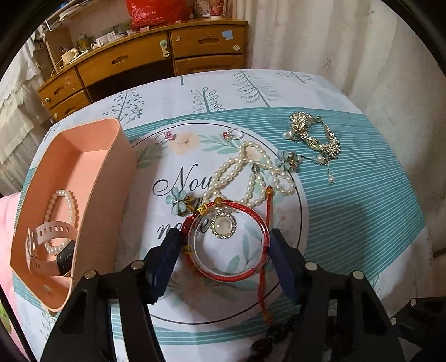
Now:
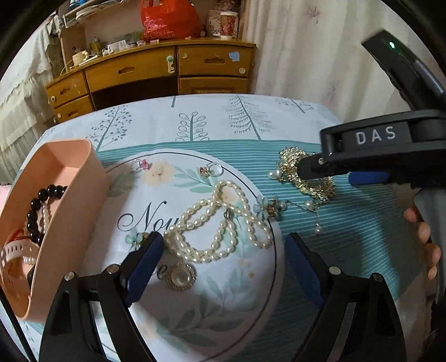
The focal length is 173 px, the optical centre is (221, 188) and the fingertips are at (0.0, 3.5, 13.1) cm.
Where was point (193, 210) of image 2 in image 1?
[224, 168]
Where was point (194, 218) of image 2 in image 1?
[226, 174]
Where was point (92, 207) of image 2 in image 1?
[124, 180]
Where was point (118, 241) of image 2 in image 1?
[156, 206]
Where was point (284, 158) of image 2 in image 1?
[294, 120]
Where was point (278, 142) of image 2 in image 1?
[285, 109]
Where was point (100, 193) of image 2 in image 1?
[130, 166]
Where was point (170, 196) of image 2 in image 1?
[200, 159]
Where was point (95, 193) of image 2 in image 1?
[126, 167]
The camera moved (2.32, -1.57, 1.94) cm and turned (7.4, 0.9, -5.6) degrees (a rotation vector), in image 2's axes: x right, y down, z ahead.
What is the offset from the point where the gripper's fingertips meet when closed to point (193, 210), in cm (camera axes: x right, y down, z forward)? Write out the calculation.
In image 1: (224, 168)
Lens distortion: small
Corrected for the turn = (224, 168) rotated by (-7.4, -0.9, 5.6) degrees = (222, 191)
Disparity in x = 222 − 193 = 29 px
Pixels from centre = 222 − 221 = 1 px
Depth = (focal length × move right − pixels from centre × move ahead) ÷ disparity = (173 × 2.32 − 1 × 1.94) ÷ 29 = (401.36 − 1.94) ÷ 29 = 399.42 ÷ 29 = 13.8 cm
Right of the camera = (x − centre x) × depth ÷ focal length = (193 − 221) × 13.8 ÷ 173 = -2.2 cm
Down from the camera = (y − centre y) × depth ÷ focal length = (210 − 188) × 13.8 ÷ 173 = 1.8 cm
From the fingertips = (right, down, depth) − fingertips = (-2.2, 1.8, 13.8) − (0.0, 3.5, 13.1) = (-2.2, -1.7, 0.7) cm
Between the fingers? maybe
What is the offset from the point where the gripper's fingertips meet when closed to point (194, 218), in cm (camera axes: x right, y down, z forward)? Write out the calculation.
In image 1: (226, 174)
Lens distortion: small
Corrected for the turn = (226, 174) rotated by (-7.4, -0.9, 5.6) degrees = (224, 197)
Disparity in x = 224 − 194 = 30 px
Pixels from centre = 224 − 221 = 3 px
Depth = (focal length × move right − pixels from centre × move ahead) ÷ disparity = (173 × 2.32 − 3 × 1.94) ÷ 30 = (401.36 − 5.82) ÷ 30 = 395.54 ÷ 30 = 13.2 cm
Right of the camera = (x − centre x) × depth ÷ focal length = (194 − 221) × 13.2 ÷ 173 = -2.1 cm
Down from the camera = (y − centre y) × depth ÷ focal length = (218 − 188) × 13.2 ÷ 173 = 2.3 cm
From the fingertips = (right, down, depth) − fingertips = (-2.1, 2.3, 13.2) − (0.0, 3.5, 13.1) = (-2.1, -1.2, 0.1) cm
Between the fingers? maybe
